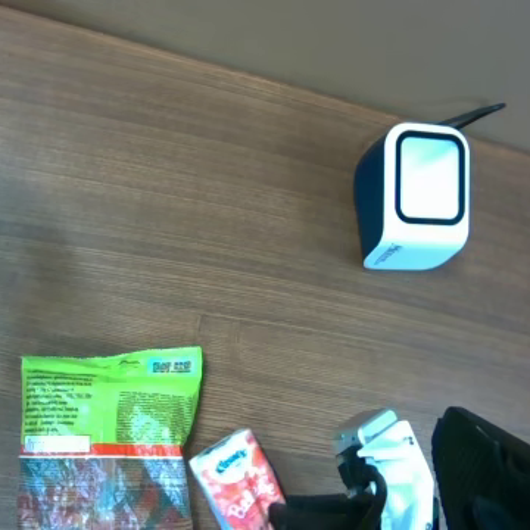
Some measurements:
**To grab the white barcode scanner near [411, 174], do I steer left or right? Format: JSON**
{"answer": "right"}

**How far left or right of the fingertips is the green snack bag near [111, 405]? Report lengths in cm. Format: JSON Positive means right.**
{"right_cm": -6.4}

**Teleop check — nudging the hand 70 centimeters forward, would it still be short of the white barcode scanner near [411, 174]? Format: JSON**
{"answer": false}

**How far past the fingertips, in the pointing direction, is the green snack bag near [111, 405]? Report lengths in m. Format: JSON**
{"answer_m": 0.208}

